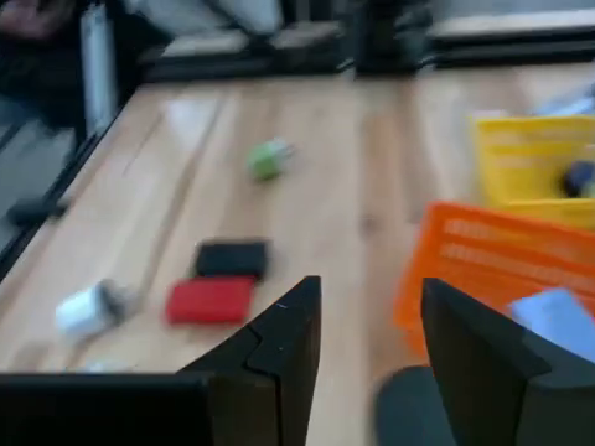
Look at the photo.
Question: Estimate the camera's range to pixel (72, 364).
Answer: Approximately 31.3 cm.

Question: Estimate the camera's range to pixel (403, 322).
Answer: Approximately 23.7 cm.

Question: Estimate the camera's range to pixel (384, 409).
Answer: Approximately 25.2 cm.

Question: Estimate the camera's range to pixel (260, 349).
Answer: Approximately 6.6 cm.

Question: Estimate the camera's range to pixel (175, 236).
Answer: Approximately 39.3 cm.

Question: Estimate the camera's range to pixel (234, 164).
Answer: Approximately 45.8 cm.

